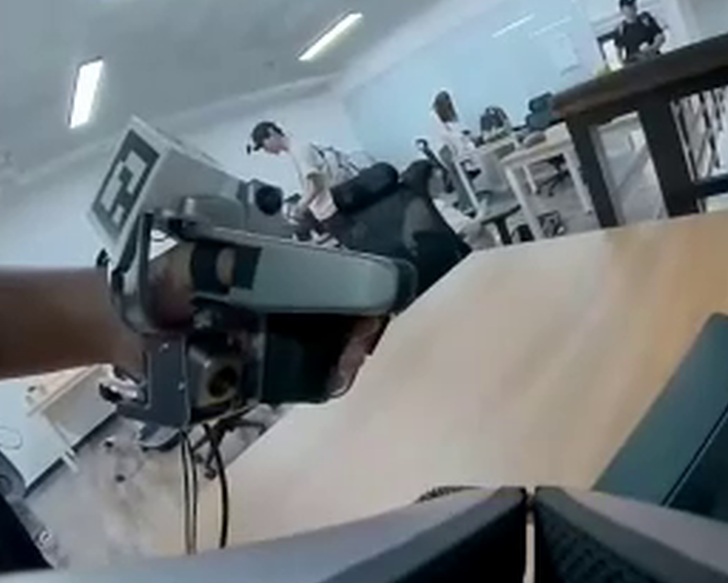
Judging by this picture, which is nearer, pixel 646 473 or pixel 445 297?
pixel 646 473

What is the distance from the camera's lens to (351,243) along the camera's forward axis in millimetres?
2055

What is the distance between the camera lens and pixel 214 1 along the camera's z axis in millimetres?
4288

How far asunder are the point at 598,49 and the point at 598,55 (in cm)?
6.6

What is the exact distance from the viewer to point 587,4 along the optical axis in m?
3.729

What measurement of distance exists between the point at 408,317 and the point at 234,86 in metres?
5.907

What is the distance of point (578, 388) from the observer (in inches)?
14.55

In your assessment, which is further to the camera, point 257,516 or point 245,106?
point 245,106

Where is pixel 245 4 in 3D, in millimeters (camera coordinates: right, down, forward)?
(-1534, -3167, 4564)

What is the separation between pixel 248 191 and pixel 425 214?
184.9 cm

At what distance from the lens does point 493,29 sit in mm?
4392

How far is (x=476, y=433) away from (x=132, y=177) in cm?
34.8

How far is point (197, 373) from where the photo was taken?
0.751 ft

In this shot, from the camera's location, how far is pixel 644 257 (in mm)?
518

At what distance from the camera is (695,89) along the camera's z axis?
493 millimetres

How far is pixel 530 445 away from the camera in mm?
346

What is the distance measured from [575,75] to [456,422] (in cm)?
495.1

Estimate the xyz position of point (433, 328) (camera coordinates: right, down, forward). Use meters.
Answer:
(0.110, 0.060, 0.693)

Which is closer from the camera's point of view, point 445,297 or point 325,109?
point 445,297

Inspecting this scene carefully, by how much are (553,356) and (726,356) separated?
0.262 m

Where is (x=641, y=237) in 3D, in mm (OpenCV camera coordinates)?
(431, -87, 577)

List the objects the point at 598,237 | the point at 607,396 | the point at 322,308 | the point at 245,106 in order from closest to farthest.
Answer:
the point at 322,308
the point at 607,396
the point at 598,237
the point at 245,106

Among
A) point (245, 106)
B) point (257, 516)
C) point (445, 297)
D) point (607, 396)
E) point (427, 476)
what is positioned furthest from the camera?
point (245, 106)
